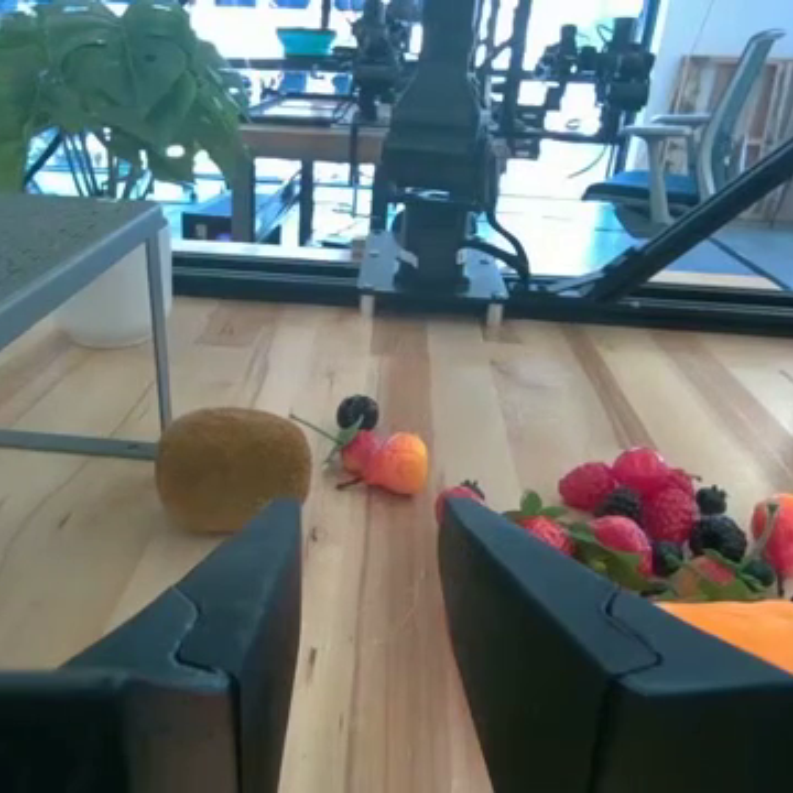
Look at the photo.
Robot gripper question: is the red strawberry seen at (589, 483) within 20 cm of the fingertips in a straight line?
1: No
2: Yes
1: No
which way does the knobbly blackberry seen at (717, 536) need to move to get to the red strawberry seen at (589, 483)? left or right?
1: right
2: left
2: left
